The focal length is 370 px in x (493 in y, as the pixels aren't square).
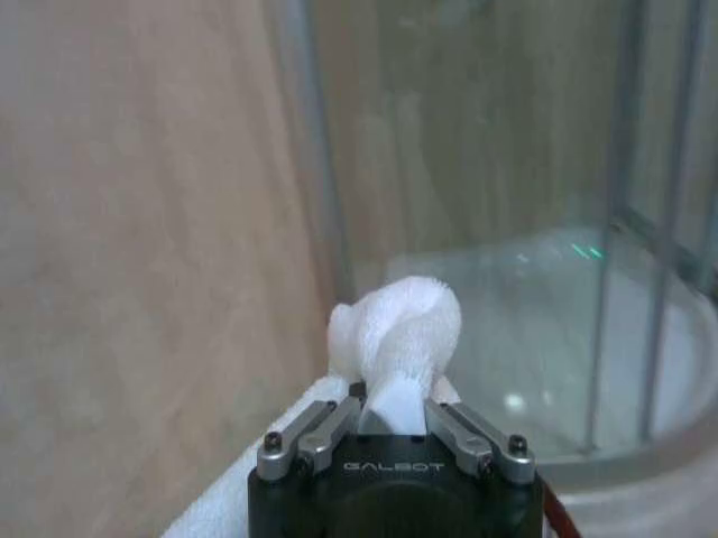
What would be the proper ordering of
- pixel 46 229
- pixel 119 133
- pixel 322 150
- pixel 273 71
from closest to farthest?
pixel 46 229
pixel 119 133
pixel 273 71
pixel 322 150

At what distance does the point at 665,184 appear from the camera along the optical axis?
461 mm

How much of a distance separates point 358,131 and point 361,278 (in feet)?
0.52

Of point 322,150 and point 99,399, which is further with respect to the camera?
point 322,150

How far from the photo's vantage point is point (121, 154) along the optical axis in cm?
17.7

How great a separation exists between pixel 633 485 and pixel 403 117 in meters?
0.58

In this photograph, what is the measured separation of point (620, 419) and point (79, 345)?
71.3 centimetres

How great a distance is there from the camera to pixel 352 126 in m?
0.48

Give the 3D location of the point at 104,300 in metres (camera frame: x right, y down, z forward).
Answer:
(-0.114, 0.008, 0.161)

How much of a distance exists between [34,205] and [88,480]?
8.3 centimetres

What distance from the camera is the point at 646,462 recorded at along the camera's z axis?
612 mm

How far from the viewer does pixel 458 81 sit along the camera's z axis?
48.1 centimetres

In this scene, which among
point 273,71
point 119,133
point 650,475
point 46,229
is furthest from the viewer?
point 650,475

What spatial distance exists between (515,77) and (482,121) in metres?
0.06

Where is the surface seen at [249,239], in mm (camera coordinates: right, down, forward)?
(-91, -22, 292)

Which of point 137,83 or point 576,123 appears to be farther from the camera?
point 576,123

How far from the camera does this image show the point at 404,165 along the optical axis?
0.50 metres

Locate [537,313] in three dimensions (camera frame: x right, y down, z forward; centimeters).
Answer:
(26.3, 4.2, 54.5)

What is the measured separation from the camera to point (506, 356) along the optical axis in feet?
1.89

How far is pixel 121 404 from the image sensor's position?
0.17 m

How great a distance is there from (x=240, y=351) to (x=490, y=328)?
41.4 centimetres

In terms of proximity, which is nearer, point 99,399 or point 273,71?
point 99,399

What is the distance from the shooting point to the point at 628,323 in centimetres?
53.4
